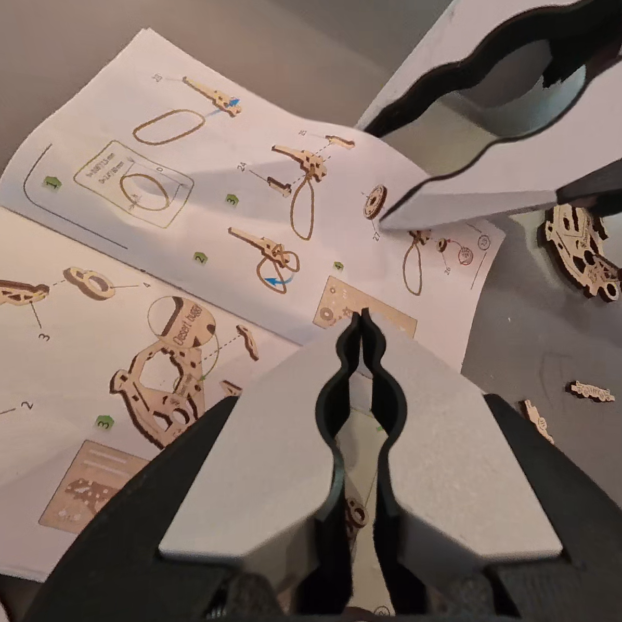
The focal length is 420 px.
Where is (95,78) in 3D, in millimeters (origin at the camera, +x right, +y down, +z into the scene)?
(-71, -77, 166)

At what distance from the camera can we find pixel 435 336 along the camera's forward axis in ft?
0.57

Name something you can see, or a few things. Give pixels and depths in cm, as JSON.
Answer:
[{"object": "grey table", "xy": [621, 401], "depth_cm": 20.2}, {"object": "open instruction booklet", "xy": [26, 238], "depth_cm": 13.9}]

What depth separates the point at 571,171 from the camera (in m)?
0.12

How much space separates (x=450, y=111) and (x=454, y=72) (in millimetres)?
96

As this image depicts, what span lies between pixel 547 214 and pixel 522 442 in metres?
0.20

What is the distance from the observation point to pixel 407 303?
0.572 ft

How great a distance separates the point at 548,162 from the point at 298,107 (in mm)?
110

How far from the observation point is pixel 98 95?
6.46 inches

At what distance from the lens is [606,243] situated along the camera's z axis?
245 millimetres

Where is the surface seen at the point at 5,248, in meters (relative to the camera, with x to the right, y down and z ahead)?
(-0.085, -0.016, 0.136)

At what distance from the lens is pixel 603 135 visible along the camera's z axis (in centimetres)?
11.8

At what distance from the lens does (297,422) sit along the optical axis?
3.42 inches

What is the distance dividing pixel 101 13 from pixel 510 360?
212 mm

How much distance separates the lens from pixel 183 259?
152mm
